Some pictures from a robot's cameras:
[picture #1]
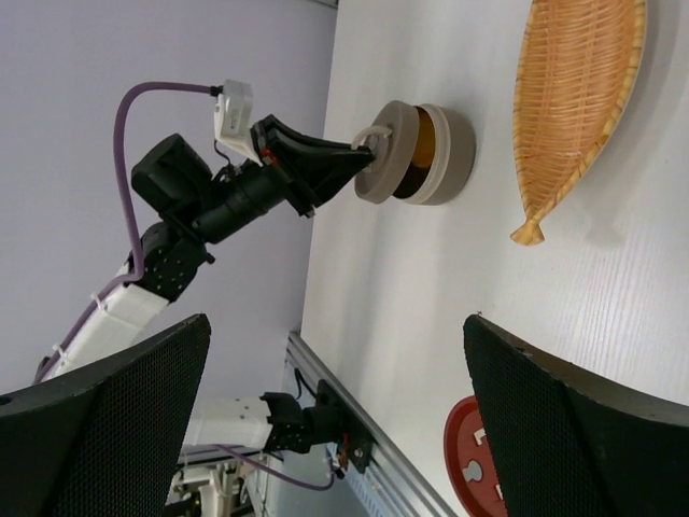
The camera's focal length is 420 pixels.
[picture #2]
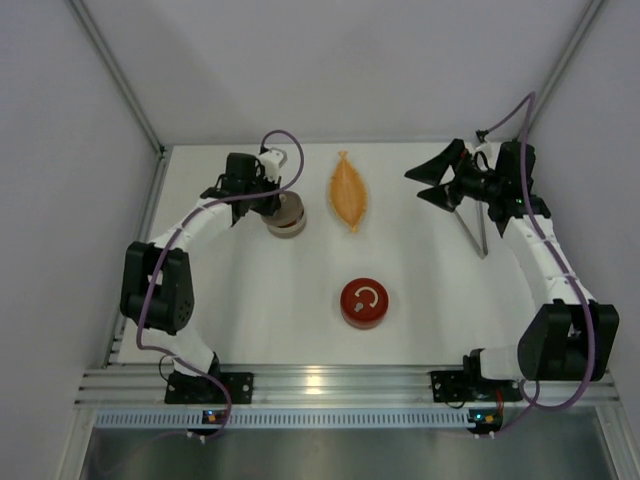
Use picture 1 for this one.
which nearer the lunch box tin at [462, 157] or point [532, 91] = point [532, 91]
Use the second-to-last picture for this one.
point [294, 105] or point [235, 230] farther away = point [294, 105]
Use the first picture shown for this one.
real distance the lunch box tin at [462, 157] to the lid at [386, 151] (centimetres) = 8.3
